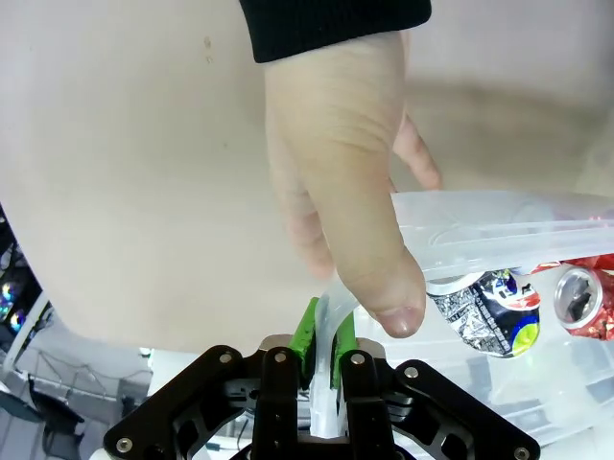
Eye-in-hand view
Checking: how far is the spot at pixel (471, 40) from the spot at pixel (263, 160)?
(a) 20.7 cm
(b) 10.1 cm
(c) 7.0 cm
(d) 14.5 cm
(a)

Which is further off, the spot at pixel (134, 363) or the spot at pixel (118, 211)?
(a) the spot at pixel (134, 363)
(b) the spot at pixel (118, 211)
(a)

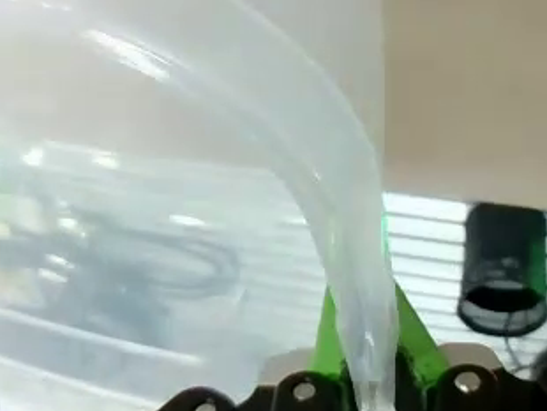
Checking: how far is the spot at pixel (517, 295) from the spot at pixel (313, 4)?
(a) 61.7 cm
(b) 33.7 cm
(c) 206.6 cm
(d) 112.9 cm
(b)

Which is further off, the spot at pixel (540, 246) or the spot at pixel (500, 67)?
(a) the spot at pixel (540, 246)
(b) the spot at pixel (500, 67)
(a)

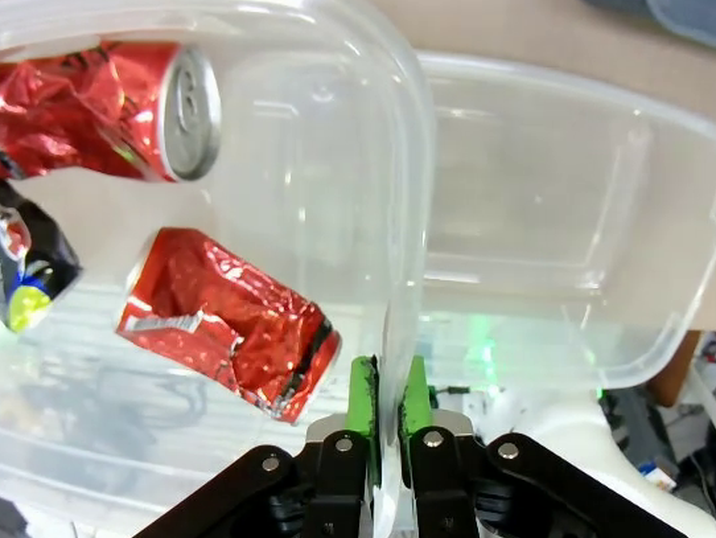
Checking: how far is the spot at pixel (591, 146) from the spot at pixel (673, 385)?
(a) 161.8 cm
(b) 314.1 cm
(a)

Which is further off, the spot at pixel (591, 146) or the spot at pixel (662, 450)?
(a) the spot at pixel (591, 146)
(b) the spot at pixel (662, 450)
(b)

